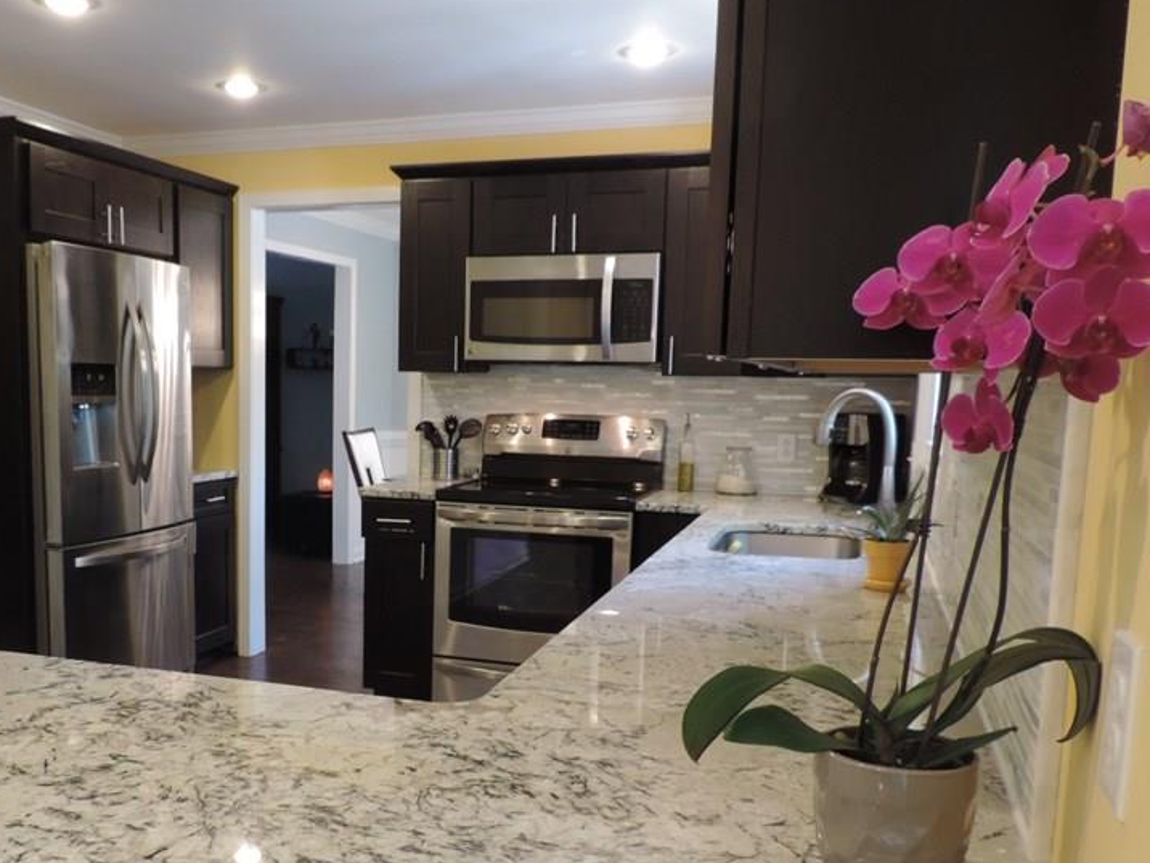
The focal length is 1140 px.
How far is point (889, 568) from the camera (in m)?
2.425
